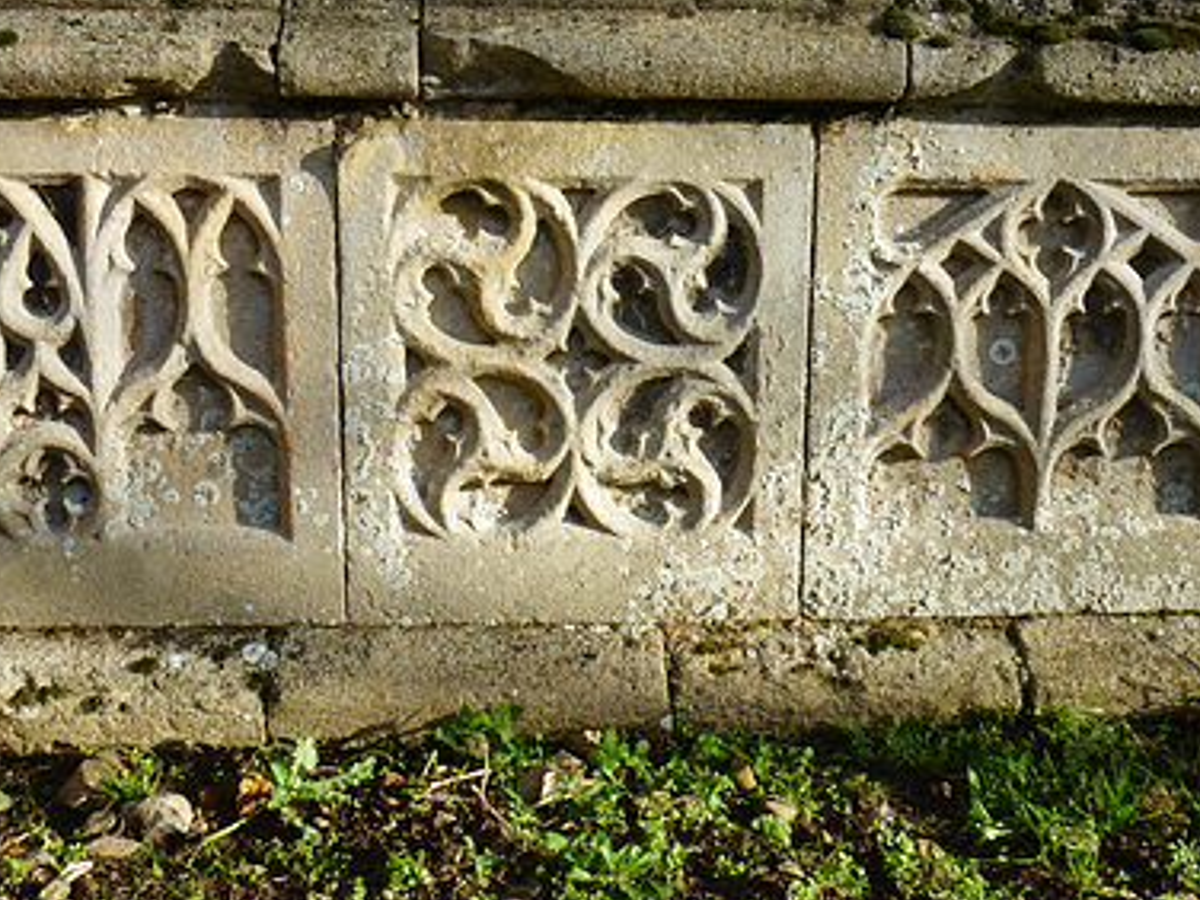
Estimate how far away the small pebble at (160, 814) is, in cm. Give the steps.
Edges: (125, 817), (196, 817)
Physical span ≈ 12.7 cm
Apparent span = 196 - 125 = 71 px
Focal length ≈ 1440 px
Depth = focal length × physical span / apparent span = 1440 × 12.7 / 71 = 257.6 cm
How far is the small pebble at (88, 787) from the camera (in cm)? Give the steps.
Edges: (108, 753), (73, 810)
Physical span ≈ 12.3 cm
Apparent span = √((108 - 73)² + (810 - 753)²) = 67 px
Depth = focal length × physical span / apparent span = 1440 × 12.3 / 67 = 264.4 cm
